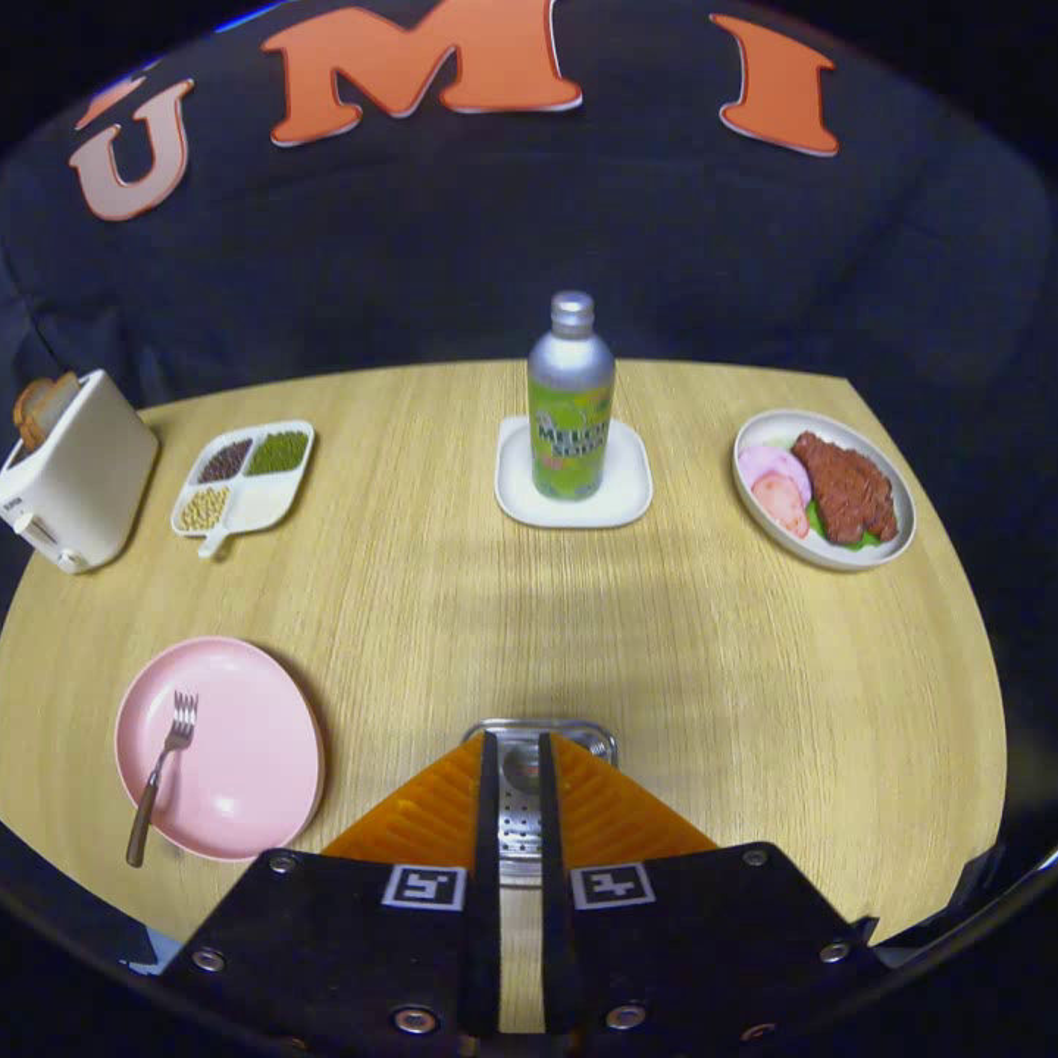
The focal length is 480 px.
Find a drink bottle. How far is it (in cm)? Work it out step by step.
Location: (570, 397)
Edge pixels: (528, 396), (612, 396)
Span in the image = 612 - 528 = 84 px
True span: about 5.6 cm
Depth = focal length * true span / span in the image = 480 * 5.6 / 84 = 32.0 cm
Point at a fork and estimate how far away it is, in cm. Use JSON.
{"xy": [180, 738], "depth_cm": 28.9}
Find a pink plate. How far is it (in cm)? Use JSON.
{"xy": [243, 735], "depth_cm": 29.5}
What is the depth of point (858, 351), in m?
0.519
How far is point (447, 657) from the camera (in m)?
0.334
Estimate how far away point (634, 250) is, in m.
0.452
